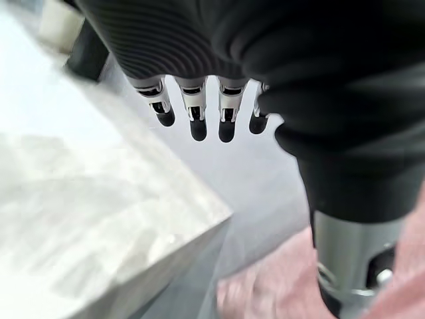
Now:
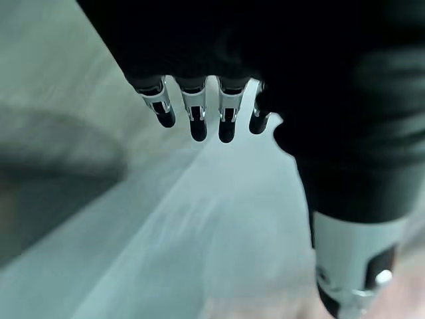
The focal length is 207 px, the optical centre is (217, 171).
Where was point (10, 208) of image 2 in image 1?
out of view
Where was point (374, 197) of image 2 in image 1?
on the gripper
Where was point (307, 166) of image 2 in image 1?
on the gripper
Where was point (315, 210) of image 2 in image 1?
on the gripper
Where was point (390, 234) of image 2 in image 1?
on the gripper
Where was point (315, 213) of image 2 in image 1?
on the gripper
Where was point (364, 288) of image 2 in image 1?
on the gripper
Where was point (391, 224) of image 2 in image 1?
on the gripper
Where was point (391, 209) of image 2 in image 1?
on the gripper
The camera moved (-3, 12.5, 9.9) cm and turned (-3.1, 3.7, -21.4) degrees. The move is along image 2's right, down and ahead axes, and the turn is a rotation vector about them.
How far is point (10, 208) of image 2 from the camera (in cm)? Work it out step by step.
Same point in image 1: out of view, so can't triangulate
Estimated depth ≈ 23.5 cm
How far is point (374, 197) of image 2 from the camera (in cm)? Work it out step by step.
Same point in image 1: it moves with the camera, so can't triangulate
Estimated depth ≈ 6.2 cm
